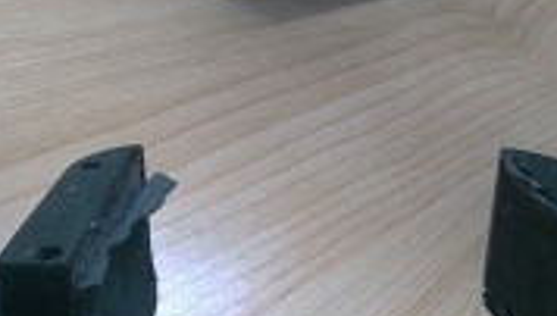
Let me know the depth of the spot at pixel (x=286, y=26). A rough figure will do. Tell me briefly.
About 29 centimetres from the camera.
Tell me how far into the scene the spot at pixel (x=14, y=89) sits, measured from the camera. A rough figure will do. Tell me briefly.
About 21 centimetres from the camera.
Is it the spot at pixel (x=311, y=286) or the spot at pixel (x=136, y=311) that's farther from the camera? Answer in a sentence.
I think the spot at pixel (x=311, y=286).
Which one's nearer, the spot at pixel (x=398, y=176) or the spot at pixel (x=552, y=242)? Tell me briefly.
the spot at pixel (x=552, y=242)
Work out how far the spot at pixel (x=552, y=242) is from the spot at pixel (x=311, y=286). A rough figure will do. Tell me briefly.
Just about 12 centimetres.
